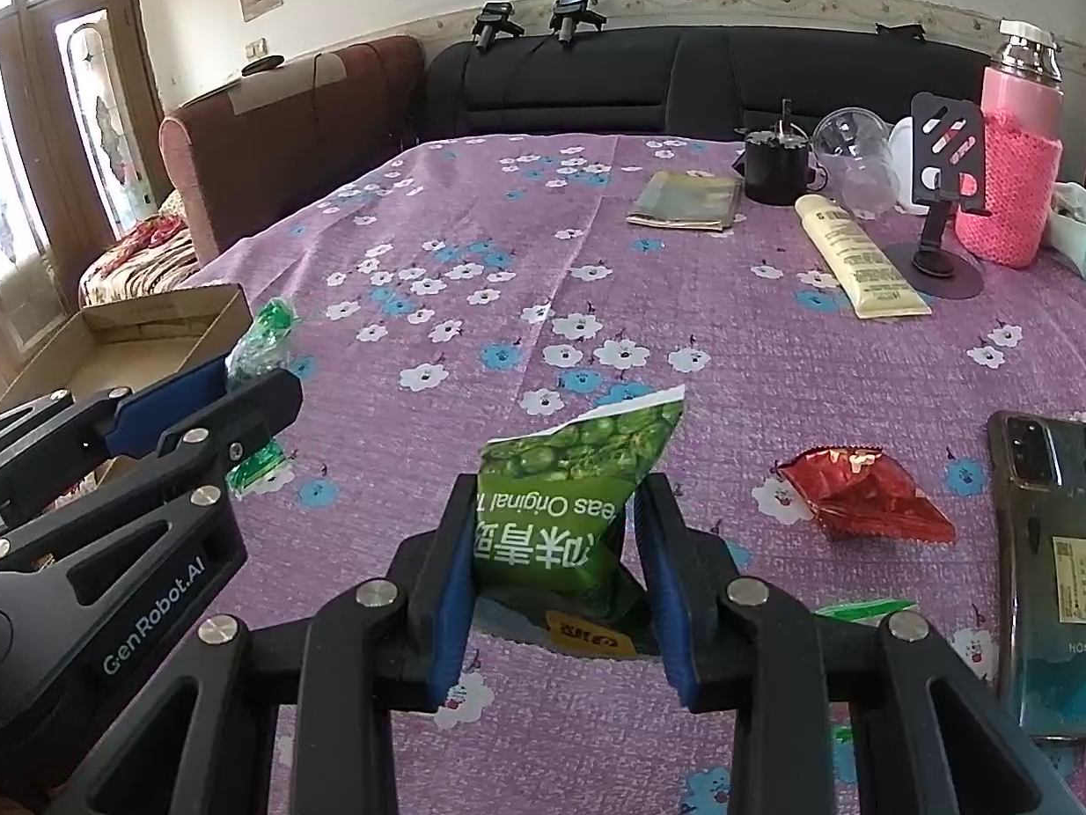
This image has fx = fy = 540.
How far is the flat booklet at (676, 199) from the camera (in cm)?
45.4
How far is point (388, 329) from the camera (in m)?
0.33
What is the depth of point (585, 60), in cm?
133.5
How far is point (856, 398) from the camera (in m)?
0.23
